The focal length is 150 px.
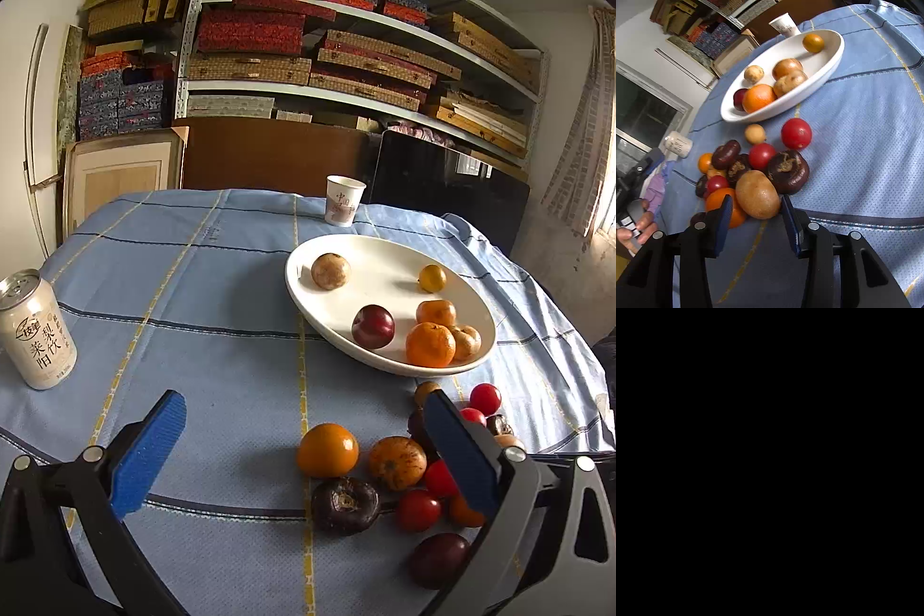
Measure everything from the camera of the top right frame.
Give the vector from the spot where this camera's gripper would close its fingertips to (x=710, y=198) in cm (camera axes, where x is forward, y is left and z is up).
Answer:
(1.1, 5.1, -0.3)

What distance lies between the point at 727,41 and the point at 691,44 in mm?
495

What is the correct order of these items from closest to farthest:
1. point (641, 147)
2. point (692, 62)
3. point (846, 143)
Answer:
point (846, 143) → point (641, 147) → point (692, 62)

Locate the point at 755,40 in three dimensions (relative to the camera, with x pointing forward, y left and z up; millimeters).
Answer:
(1008, 101, 1025)

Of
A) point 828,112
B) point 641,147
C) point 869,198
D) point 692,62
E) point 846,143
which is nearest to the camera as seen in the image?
point 869,198

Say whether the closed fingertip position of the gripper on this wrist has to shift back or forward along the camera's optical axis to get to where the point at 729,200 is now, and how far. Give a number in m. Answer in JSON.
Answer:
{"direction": "back", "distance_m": 0.020}

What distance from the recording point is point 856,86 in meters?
0.135

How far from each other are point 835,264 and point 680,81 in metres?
1.720

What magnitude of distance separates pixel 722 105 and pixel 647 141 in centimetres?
134.5

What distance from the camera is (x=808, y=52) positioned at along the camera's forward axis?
0.227m

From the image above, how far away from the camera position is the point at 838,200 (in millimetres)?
101

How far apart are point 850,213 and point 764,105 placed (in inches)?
5.79

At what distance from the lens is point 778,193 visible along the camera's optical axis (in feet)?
0.411

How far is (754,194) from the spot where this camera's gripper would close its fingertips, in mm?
25

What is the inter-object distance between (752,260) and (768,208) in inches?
2.58

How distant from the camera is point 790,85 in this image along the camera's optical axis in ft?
0.488

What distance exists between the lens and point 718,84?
62.9cm

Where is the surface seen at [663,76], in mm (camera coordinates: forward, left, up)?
(1049, 1063, 833)

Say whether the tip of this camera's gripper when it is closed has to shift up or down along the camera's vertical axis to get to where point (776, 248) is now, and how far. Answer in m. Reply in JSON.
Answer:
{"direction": "down", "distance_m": 0.039}

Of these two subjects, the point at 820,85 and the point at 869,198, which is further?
the point at 820,85

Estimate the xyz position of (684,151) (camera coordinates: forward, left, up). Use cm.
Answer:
(40.0, 26.7, 1.1)

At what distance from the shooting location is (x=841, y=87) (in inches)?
5.90

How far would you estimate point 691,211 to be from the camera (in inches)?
9.35

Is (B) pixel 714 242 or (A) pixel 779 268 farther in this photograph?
(A) pixel 779 268

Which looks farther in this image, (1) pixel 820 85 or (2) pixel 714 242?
(1) pixel 820 85

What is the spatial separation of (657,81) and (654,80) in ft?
0.118

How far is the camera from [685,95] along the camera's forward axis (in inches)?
49.26
